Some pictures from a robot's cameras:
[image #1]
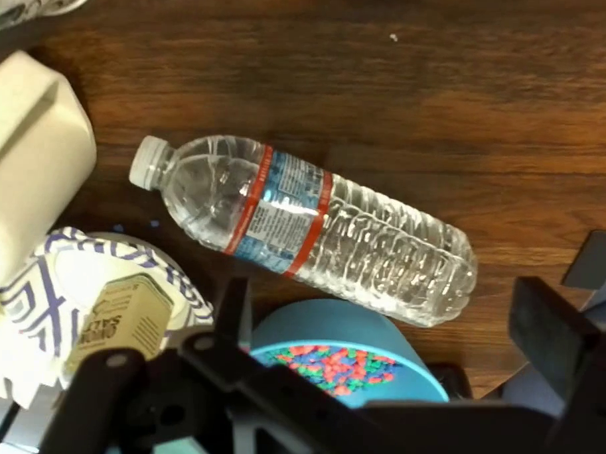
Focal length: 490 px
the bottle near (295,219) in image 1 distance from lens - 22.3 centimeters
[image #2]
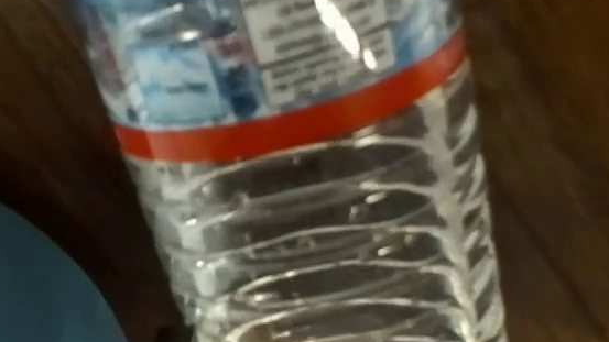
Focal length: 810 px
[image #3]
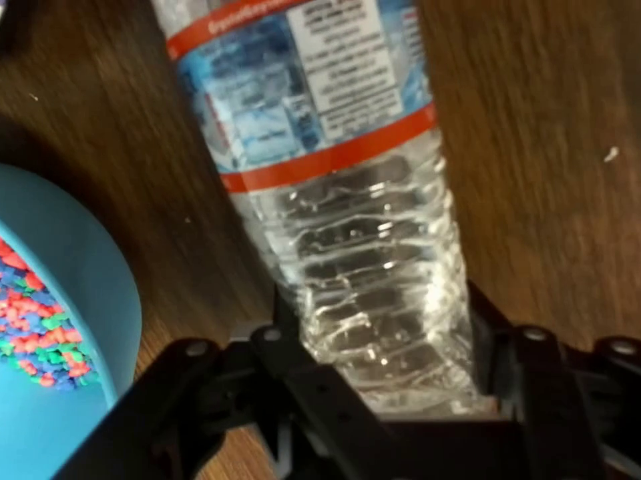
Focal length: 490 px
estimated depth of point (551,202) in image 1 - 29.2 centimeters
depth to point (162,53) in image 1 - 25.5 centimeters
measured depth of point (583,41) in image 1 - 23.3 centimeters
